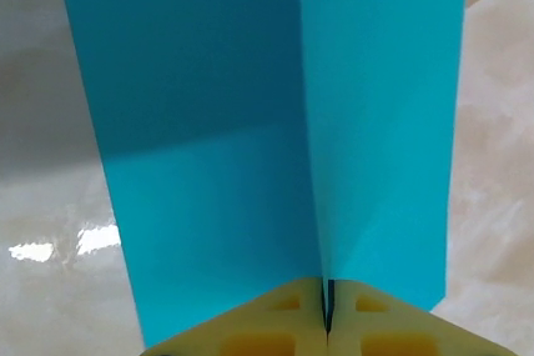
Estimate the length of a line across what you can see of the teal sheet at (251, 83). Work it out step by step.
True size ≈ 9.9 cm
Edge pixels: (84, 83), (456, 83)
Size in the image = 456 − 84 = 372 px
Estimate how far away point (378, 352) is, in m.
0.073
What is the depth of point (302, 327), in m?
0.072
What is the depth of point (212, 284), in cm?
13.3
